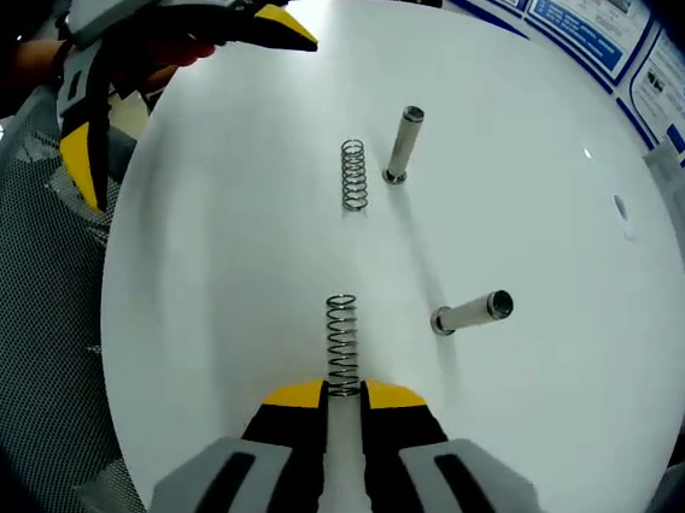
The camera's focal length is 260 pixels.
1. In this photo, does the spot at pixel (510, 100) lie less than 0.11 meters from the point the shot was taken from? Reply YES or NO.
NO
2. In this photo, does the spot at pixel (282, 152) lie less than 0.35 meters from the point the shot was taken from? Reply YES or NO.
YES
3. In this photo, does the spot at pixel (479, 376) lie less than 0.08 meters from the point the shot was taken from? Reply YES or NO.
NO
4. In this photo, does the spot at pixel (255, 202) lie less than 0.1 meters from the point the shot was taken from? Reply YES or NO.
NO
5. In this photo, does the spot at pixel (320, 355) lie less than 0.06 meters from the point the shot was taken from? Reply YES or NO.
NO
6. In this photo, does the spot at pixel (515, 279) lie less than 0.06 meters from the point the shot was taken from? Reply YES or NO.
NO
